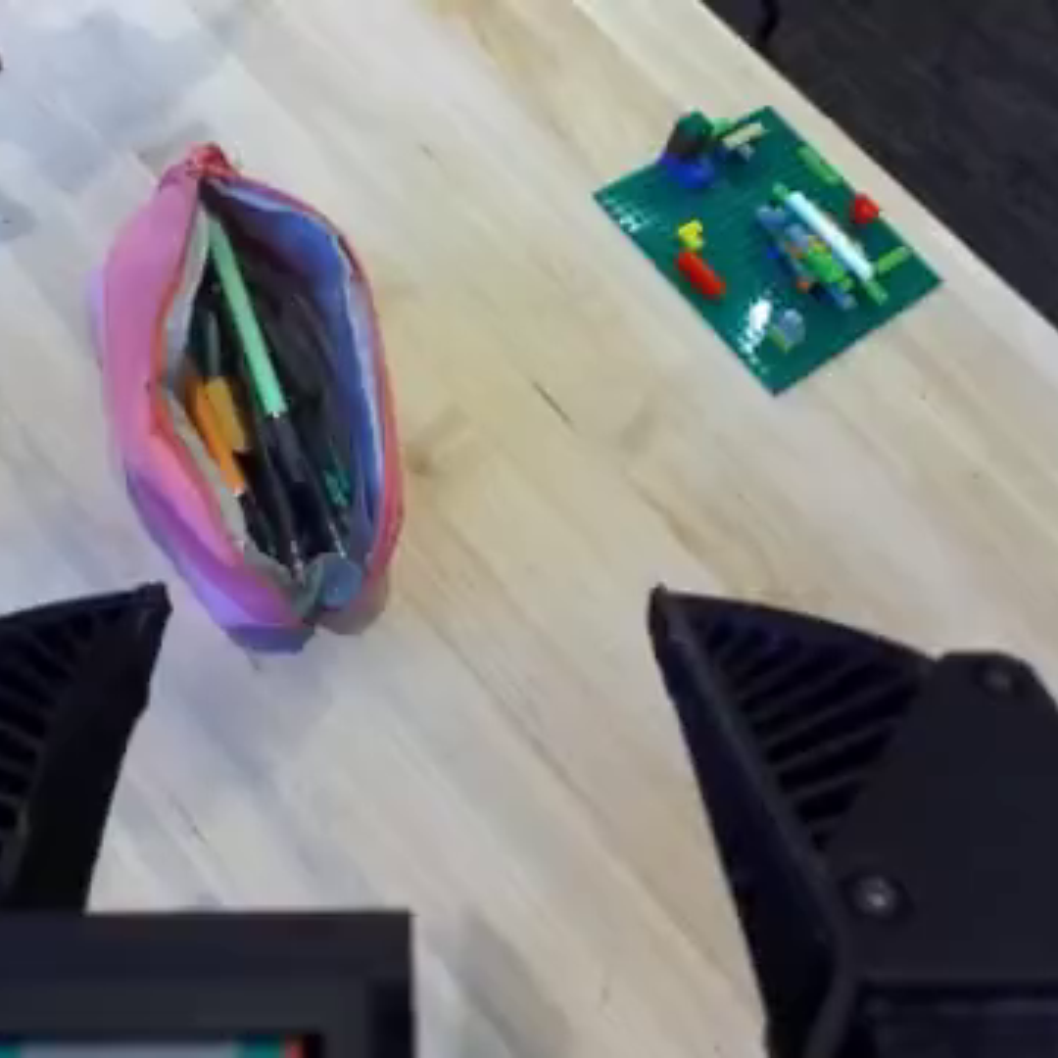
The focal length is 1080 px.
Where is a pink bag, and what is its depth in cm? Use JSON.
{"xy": [263, 601], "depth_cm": 43.6}
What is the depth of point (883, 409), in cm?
61.0
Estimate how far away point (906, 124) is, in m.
2.06
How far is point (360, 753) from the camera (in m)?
0.47
